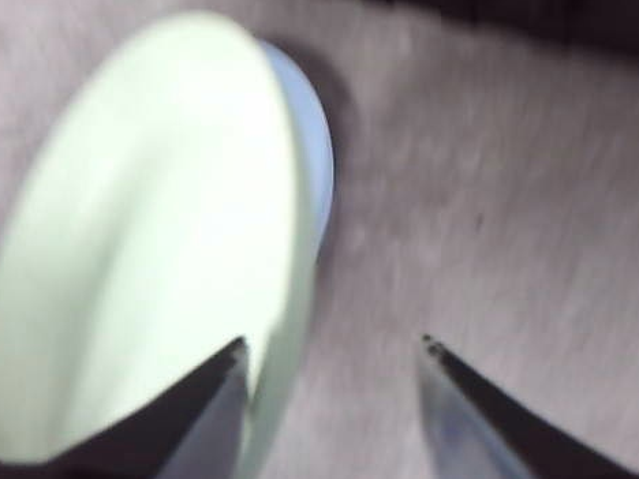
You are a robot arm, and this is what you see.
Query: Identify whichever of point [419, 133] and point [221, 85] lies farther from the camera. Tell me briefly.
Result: Point [419, 133] is the more distant one.
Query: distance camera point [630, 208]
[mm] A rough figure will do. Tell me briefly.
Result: It's about 317 millimetres away.
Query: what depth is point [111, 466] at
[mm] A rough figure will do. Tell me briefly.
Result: Roughly 80 millimetres from the viewpoint.
